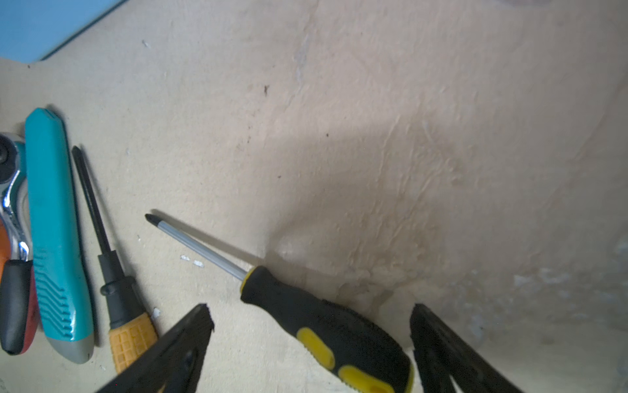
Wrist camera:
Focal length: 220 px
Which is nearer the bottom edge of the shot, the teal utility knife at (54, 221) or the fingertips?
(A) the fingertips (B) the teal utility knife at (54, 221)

A

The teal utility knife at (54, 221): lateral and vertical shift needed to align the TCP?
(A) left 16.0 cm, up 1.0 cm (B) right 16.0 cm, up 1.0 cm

A

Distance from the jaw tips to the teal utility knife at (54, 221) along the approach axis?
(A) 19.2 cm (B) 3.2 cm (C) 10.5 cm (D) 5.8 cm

D

